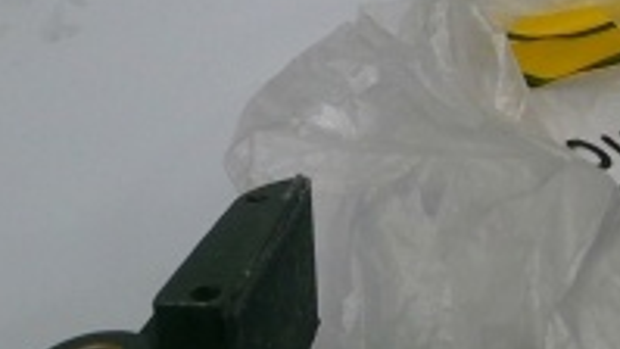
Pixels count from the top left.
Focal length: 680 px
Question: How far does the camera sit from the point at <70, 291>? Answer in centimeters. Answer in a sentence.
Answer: In camera coordinates, the point at <70, 291> has a depth of 18.4 cm.

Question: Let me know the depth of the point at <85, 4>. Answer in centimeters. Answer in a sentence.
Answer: The point at <85, 4> appears at a camera distance of 27.4 cm.

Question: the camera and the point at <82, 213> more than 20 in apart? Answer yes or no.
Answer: no

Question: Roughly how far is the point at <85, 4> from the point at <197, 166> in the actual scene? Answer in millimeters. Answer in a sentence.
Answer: In the real scene, the point at <85, 4> and the point at <197, 166> are separated by 100 mm, point to point.

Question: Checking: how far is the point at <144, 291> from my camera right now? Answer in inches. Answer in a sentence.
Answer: From the viewpoint of this photo, the point at <144, 291> is 7.2 in away.

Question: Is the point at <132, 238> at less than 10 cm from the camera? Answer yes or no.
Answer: no

